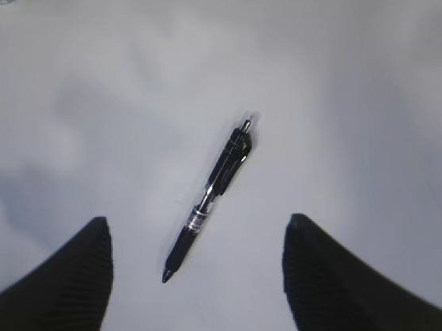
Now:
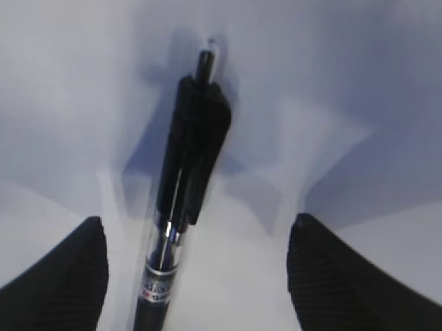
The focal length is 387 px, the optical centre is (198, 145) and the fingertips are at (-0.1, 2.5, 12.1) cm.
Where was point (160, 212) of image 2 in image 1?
[209, 178]
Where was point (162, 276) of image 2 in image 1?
[199, 215]
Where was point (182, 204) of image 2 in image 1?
[220, 180]
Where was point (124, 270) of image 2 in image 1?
[181, 212]
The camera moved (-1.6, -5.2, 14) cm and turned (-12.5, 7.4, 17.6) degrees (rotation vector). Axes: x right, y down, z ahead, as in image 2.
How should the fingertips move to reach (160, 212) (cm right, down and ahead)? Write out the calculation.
In image 1: (209, 178)
Lens distortion: small
Corrected for the turn = (209, 178) rotated by (12.5, -7.4, -17.6) degrees = (156, 97)
Shift in y = 97 - 212 = -115 px
Pixels from centre = 97 - 145 = -48 px
Depth = (focal length * move down - pixels from centre * move ahead) / shift = (387 * (-5.2) - (-48) * 14) / (-115) = (-2012.4 - (-672)) / (-115) = -1340.4 / (-115) = 11.7 cm
Right of the camera = (x - centre x) * depth / focal length = (160 - 198) * 11.7 / 387 = -1.1 cm
Down from the camera = (y - centre y) * depth / focal length = (212 - 145) * 11.7 / 387 = 2.0 cm
Offset = (right, down, depth) - fingertips = (-1.1, 2.0, 11.7) - (-0.1, 2.5, 12.1) = (-1.0, -0.5, -0.4) cm
Would closing now pinch that exact spot? yes
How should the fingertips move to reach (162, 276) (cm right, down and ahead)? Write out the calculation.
In image 1: (199, 215)
Lens distortion: small
Corrected for the turn = (199, 215) rotated by (12.5, -7.4, -17.6) degrees = (158, 135)
Shift in y = 135 - 276 = -141 px
Pixels from centre = 135 - 145 = -10 px
Depth = (focal length * move down - pixels from centre * move ahead) / shift = (387 * (-5.2) - (-10) * 14) / (-141) = (-2012.4 - (-140)) / (-141) = -1872.4 / (-141) = 13.3 cm
Right of the camera = (x - centre x) * depth / focal length = (162 - 198) * 13.3 / 387 = -1.2 cm
Down from the camera = (y - centre y) * depth / focal length = (276 - 145) * 13.3 / 387 = 4.5 cm
Offset = (right, down, depth) - fingertips = (-1.2, 4.5, 13.3) - (-0.1, 2.5, 12.1) = (-1.1, 2.0, 1.2) cm
Would closing now pinch that exact spot? no
